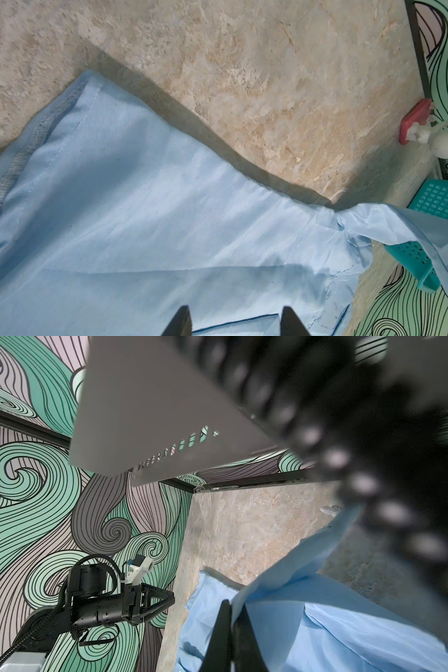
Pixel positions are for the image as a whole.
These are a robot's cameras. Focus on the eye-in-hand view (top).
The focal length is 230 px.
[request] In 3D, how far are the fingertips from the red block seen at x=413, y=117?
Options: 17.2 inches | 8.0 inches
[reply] 17.2 inches
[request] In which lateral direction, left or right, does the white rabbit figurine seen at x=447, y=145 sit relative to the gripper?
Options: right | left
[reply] right
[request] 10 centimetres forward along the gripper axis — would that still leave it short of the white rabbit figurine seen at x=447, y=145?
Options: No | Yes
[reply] Yes
